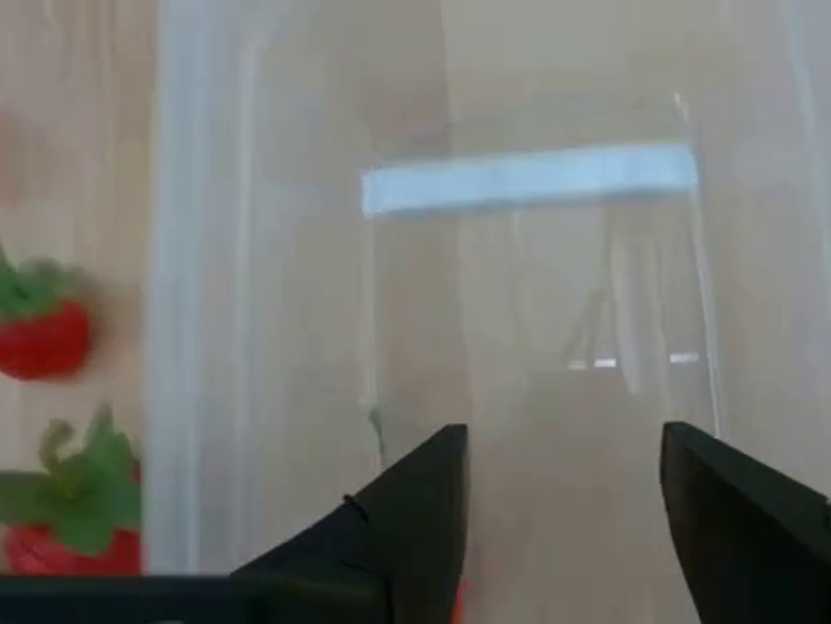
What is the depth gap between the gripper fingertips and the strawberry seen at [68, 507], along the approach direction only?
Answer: 9 millimeters
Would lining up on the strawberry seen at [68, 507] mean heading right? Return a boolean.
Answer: False
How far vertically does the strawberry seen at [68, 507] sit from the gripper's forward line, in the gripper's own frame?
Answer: 20 millimeters down
